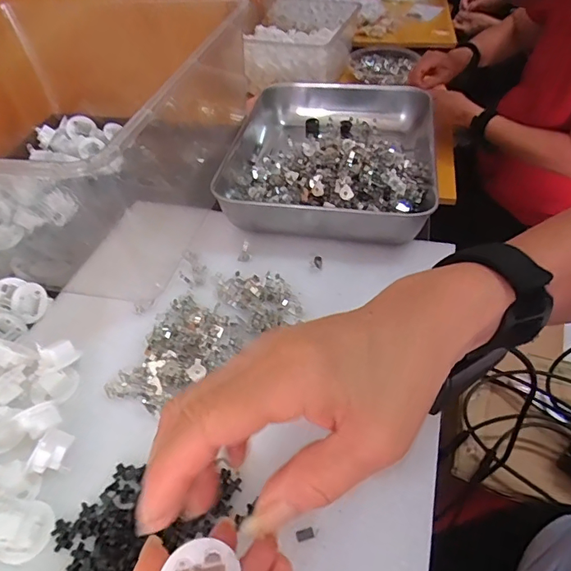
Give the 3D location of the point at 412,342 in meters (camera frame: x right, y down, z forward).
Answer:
(0.053, 0.024, 0.198)

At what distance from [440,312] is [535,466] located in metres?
0.466

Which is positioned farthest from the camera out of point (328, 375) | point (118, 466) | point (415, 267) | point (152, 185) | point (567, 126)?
point (567, 126)

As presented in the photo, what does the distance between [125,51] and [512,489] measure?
37.16 inches

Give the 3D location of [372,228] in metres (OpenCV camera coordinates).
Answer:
(0.074, -0.049, 0.402)

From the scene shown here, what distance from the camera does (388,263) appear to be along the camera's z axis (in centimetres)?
41.1

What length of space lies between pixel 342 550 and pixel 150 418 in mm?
149

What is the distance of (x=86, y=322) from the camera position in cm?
38.9

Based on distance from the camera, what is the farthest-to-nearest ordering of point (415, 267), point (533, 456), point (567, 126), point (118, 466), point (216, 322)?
point (567, 126) → point (533, 456) → point (415, 267) → point (216, 322) → point (118, 466)

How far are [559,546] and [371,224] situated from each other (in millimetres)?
288

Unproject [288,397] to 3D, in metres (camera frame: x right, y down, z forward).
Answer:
(0.001, 0.040, 0.172)

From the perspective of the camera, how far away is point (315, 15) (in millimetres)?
1508

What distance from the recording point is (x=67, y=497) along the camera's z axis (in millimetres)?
296

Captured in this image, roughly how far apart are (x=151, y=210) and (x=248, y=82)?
2.679 ft

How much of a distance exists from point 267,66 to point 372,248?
2.812 feet

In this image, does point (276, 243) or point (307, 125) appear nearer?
point (276, 243)

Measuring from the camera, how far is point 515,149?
859 mm

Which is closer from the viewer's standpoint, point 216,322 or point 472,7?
point 216,322

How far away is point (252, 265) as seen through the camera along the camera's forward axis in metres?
0.414

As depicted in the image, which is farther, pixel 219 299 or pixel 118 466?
pixel 219 299

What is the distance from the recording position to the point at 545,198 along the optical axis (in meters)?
0.908

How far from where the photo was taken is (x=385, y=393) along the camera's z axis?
18.2 centimetres

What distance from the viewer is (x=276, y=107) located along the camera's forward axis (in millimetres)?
579
